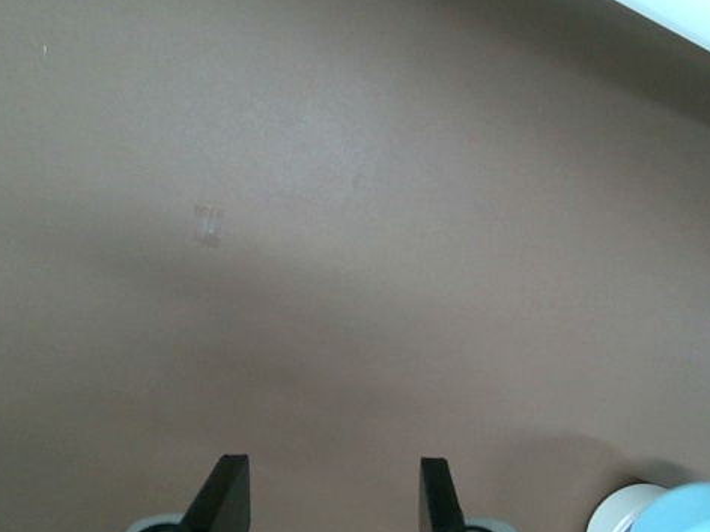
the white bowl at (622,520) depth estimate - 46.6 cm
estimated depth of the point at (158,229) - 42.9 cm
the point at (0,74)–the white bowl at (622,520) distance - 57.6 cm
